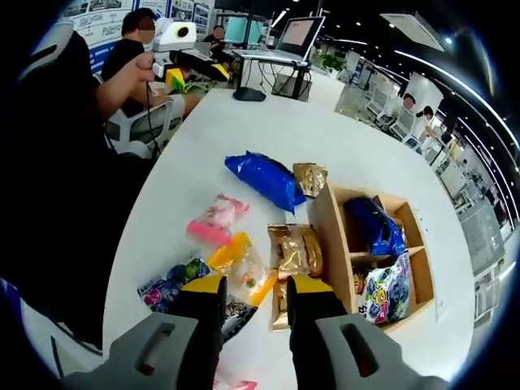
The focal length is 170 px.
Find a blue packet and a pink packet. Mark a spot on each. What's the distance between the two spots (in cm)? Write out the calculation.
Blue packet: at (264, 174), depth ≈ 21.2 cm
Pink packet: at (210, 227), depth ≈ 17.8 cm
Gap in the image plane ≈ 8.6 cm
Depth gap = 21.2 - 17.8 = 3.4 cm
Distance = √(gap in the image plane² + depth gap²) = √(8.6² + 3.4²) = 9.2 cm
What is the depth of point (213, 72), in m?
0.231
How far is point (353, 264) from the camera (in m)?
0.166
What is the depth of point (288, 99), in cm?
52.8
